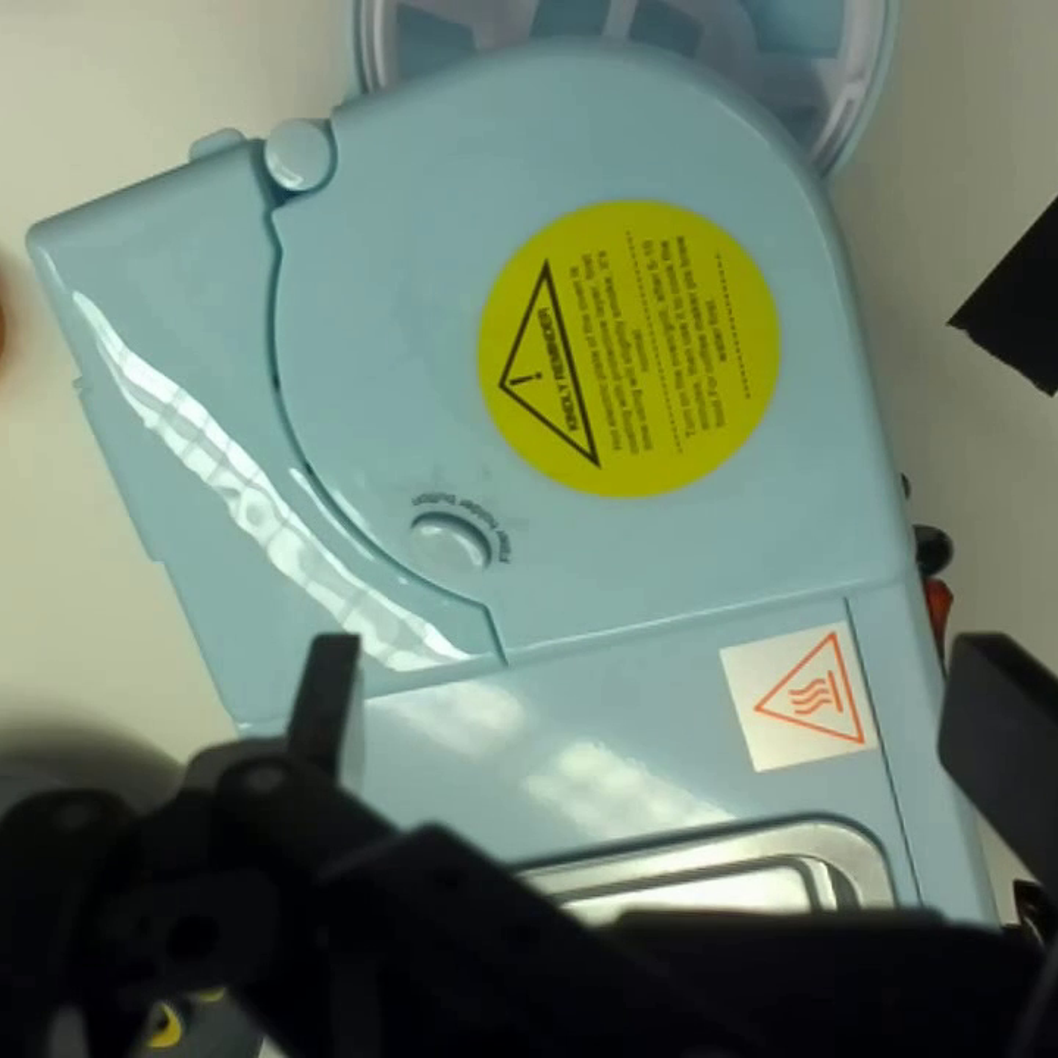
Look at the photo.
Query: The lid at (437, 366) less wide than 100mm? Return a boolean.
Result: False
